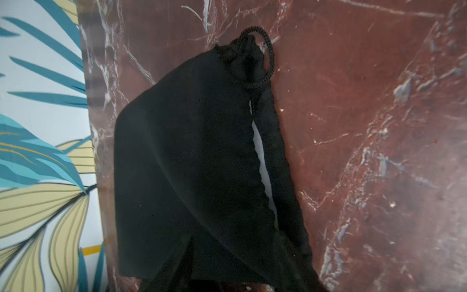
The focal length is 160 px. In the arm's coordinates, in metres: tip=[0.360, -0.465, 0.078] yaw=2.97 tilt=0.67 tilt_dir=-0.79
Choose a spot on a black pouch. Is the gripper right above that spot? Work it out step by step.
Black pouch: pixel (216, 91)
Going straight down, the gripper lands at: (265, 204)
Offset right in the picture ≈ -0.034 m
Offset up in the picture ≈ 0.087 m
Picture right, in the arm's axes = (cos(yaw), sin(yaw)) = (cos(2.97), sin(2.97)) = (-0.985, 0.171)
Picture up, in the arm's axes = (-sin(yaw), cos(yaw)) = (-0.171, -0.985)
Move = offset right × picture right + offset up × picture up = -0.034 × (-0.985, 0.171) + 0.087 × (-0.171, -0.985) = (0.019, -0.092) m
Target = tip + move = (0.360, -0.465) + (0.019, -0.092) = (0.379, -0.557) m
Length of the move = √(0.019² + (-0.092)²) = 0.094 m
Lined up (within 0.02 m)? 0.094 ≥ 0.02, so no
